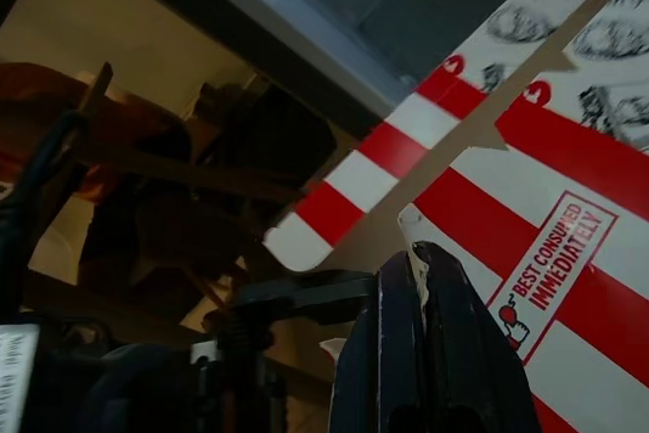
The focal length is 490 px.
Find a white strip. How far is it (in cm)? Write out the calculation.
Position in the image: (598, 399)
Edge pixels: (574, 428), (620, 367)
Apparent size = √((620 - 574)² + (428 - 367)²) = 76 px
Physical size ≈ 1.7 cm
Distance from the camera = focal length × physical size / apparent size = 490 × 1.7 / 76 = 11.0 cm
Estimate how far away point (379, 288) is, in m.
0.09
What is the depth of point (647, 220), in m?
0.12
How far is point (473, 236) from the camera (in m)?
0.13
